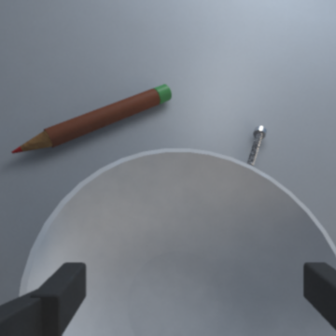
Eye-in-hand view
Give me the in-plane correction for aiming the gripper at the marker. Give it in cm.
Left: 7.2 centimetres / up: 8.6 centimetres
Robot self-check: advance 29 centimetres in gripper direction; still short of the marker? Reply YES or NO.
NO
